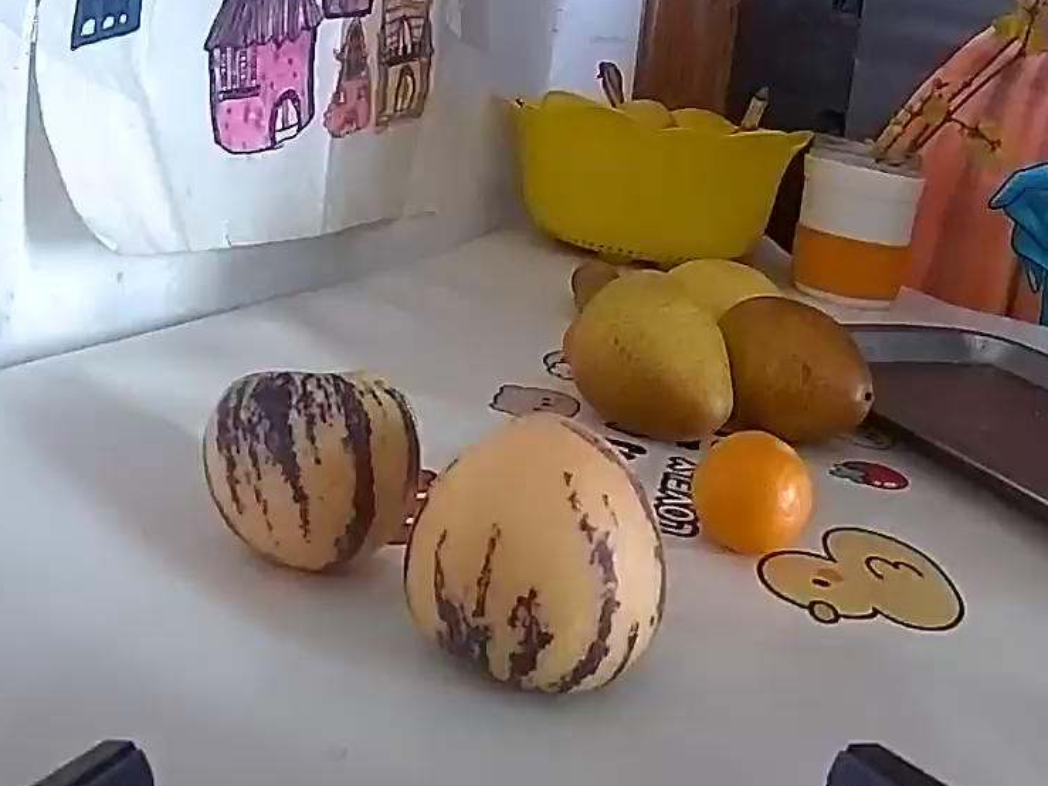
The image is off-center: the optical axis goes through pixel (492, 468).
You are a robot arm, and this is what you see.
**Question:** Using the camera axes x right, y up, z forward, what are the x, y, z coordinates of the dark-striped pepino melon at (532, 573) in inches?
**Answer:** (0.3, -0.6, 7.5)

